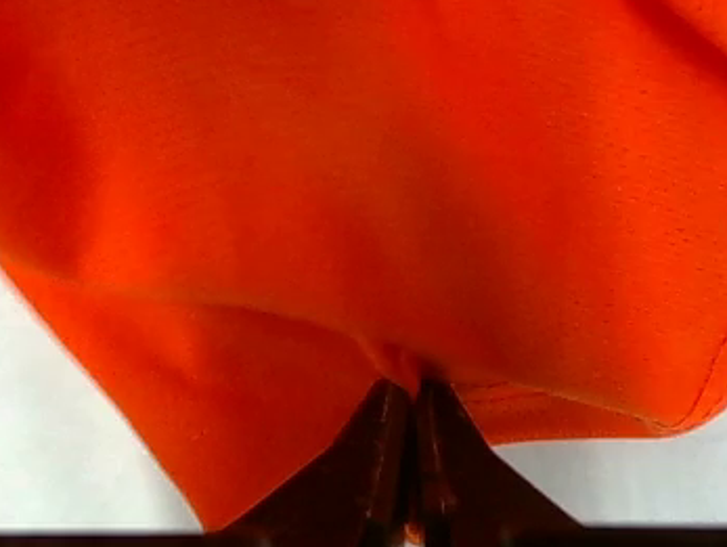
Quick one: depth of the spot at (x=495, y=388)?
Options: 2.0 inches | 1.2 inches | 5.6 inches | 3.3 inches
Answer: 5.6 inches
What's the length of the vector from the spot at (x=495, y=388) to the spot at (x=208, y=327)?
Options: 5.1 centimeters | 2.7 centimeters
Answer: 5.1 centimeters
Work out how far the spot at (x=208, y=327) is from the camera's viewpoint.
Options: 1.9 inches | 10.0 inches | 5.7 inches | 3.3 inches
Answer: 5.7 inches
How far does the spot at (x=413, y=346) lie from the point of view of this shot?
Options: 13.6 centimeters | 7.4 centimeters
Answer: 13.6 centimeters
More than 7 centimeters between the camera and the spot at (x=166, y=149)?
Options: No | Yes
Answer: Yes
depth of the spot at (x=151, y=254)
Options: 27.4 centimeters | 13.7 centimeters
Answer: 13.7 centimeters
